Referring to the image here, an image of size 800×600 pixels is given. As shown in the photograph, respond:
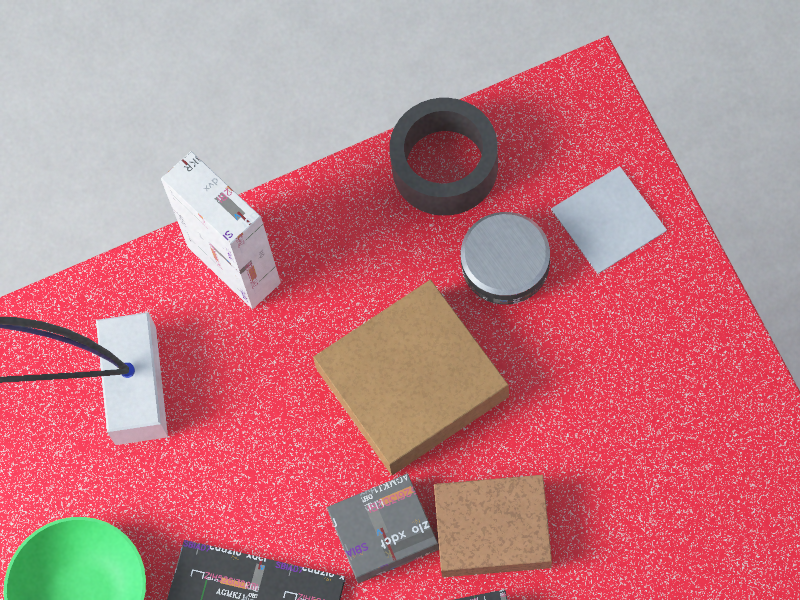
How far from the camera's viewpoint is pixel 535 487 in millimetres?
2022

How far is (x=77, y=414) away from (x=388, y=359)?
11.95 inches

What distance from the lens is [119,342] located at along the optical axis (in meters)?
2.071

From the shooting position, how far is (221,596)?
6.636 ft

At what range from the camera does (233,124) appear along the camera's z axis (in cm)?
314.3

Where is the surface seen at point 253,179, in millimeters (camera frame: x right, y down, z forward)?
(-207, -170, 3113)

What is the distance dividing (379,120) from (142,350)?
1.128 m

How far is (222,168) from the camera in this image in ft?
10.239

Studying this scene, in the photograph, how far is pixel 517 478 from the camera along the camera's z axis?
2.026 metres

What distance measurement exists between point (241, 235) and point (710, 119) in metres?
1.293

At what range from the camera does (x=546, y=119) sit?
7.144 feet

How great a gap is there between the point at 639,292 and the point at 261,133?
3.716 feet

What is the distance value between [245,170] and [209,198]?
114.5 cm

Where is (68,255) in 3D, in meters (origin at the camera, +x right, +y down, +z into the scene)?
(-0.464, -0.062, 3.088)

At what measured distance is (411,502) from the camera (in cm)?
202.6

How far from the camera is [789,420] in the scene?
2062 mm

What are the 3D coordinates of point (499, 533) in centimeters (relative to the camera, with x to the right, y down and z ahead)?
(9.1, 21.3, 200.9)

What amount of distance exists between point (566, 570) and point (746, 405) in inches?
9.13
